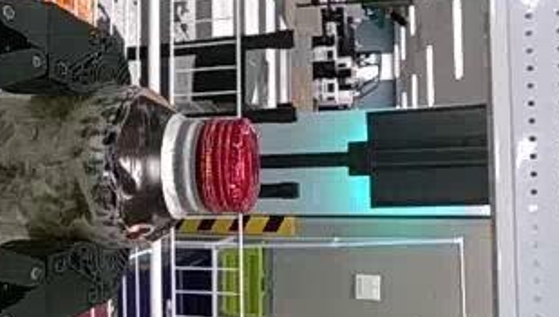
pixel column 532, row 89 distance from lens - 0.36 m
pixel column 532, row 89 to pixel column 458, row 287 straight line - 1.68 m
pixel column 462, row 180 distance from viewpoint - 1.23 m
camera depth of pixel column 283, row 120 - 1.56 m
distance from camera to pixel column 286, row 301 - 1.98 m
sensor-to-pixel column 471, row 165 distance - 1.22 m
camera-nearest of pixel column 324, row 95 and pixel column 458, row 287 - pixel column 458, row 287
